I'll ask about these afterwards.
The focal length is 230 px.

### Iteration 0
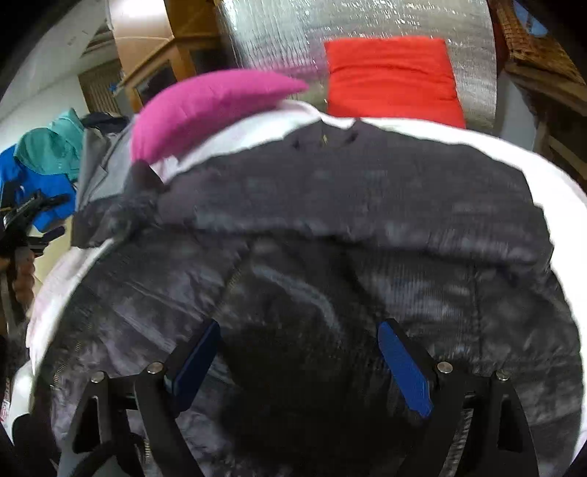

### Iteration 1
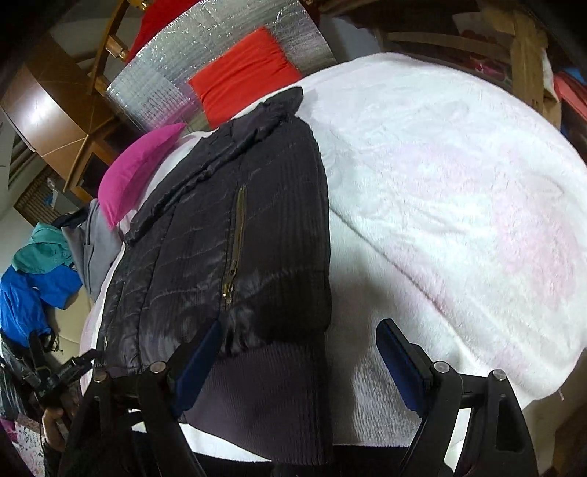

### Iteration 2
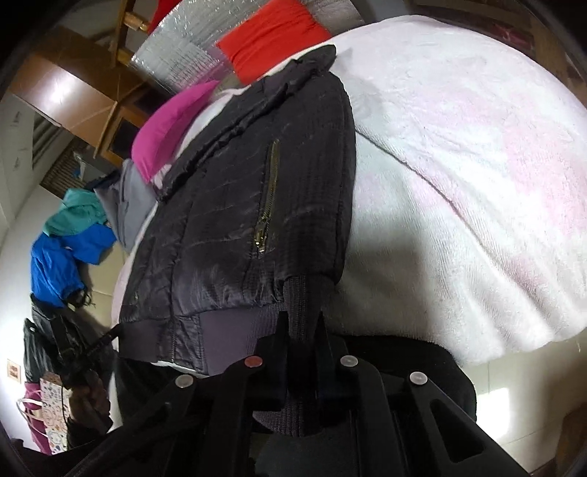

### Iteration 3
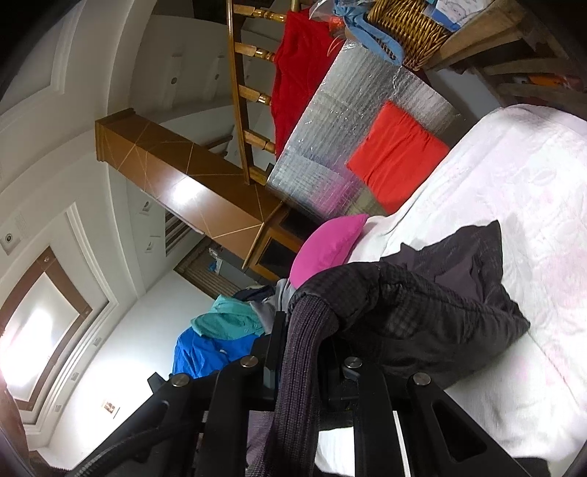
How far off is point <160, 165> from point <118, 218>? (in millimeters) 1885 millimetres
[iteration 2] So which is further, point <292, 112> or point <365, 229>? point <292, 112>
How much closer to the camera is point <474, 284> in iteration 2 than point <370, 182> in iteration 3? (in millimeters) 863 millimetres
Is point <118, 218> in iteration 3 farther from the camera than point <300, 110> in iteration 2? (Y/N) Y
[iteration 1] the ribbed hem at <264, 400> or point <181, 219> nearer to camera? the ribbed hem at <264, 400>
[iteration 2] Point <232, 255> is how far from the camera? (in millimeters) 182 millimetres
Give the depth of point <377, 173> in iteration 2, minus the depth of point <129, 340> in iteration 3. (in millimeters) -3062 millimetres
